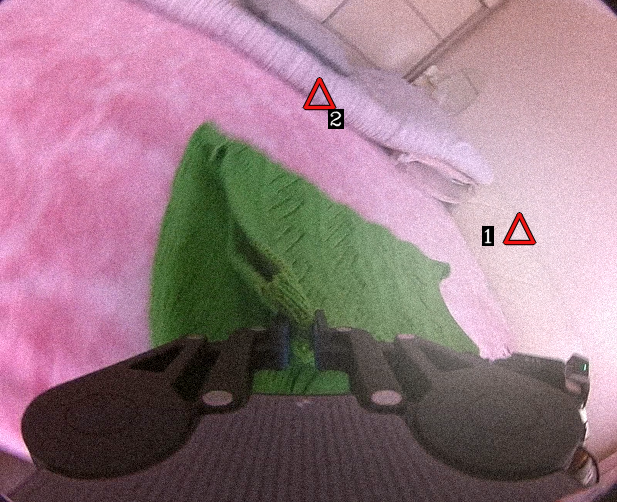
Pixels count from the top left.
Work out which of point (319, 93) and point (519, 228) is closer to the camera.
point (319, 93)

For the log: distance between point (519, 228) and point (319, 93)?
38.7 inches

